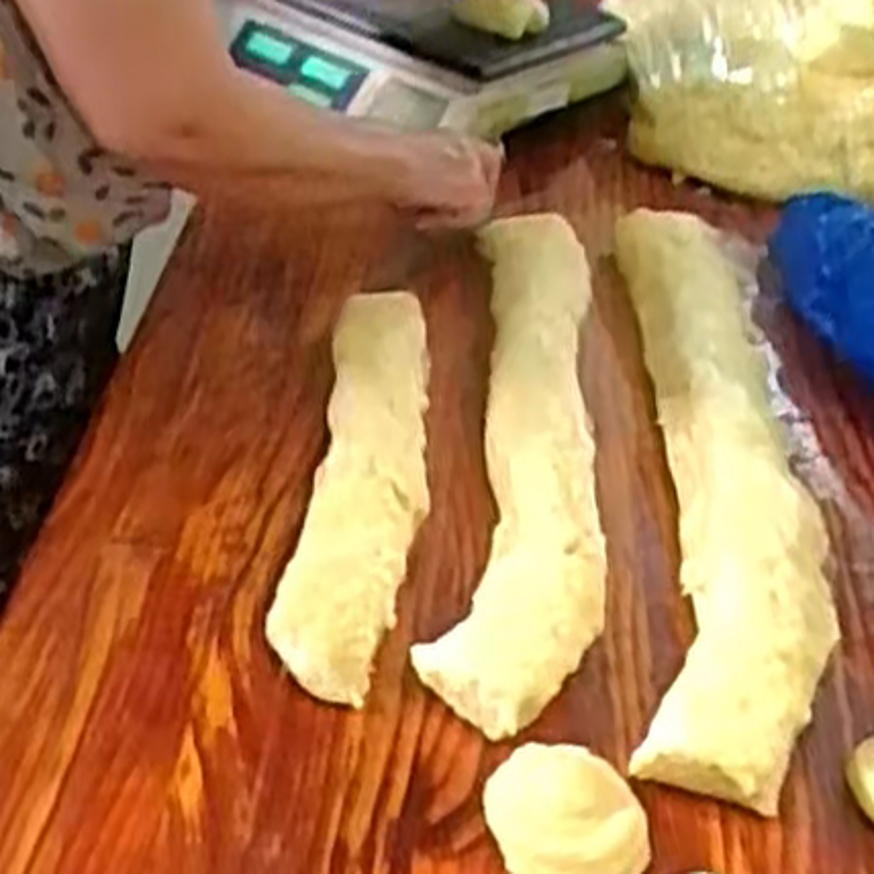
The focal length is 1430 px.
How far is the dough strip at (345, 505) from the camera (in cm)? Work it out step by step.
Endpoints: (411, 292), (315, 698)
Actual size ≈ 27.2 cm
Apparent size = sqrt((411 - 315)^2 + (698 - 292)^2) = 417 px
Depth = focal length * actual size / apparent size = 1430 * 27.2 / 417 = 93.3 cm
